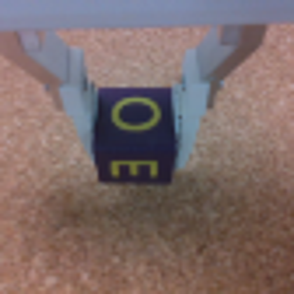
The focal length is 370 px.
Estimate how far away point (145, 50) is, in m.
0.299
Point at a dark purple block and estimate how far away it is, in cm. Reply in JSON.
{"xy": [134, 141], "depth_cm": 16.1}
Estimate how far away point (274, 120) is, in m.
0.248
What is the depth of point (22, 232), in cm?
20.6
